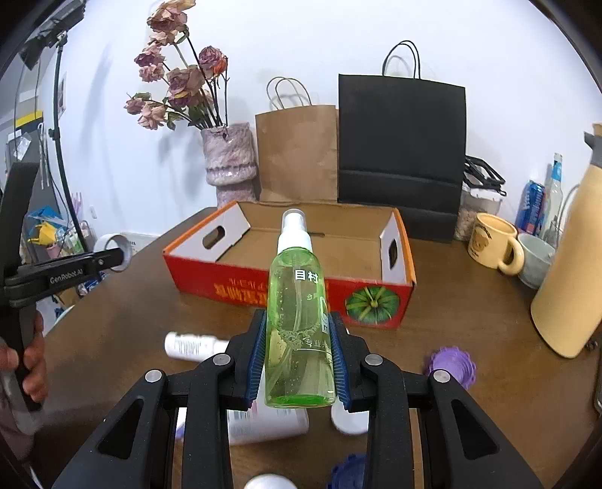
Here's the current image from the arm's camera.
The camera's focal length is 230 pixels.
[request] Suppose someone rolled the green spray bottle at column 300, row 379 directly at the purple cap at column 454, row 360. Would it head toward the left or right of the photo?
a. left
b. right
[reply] b. right
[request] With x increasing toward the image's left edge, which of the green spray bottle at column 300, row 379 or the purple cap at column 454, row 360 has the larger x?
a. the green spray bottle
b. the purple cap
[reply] a. the green spray bottle
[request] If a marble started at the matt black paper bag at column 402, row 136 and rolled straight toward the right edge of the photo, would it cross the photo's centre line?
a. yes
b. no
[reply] b. no
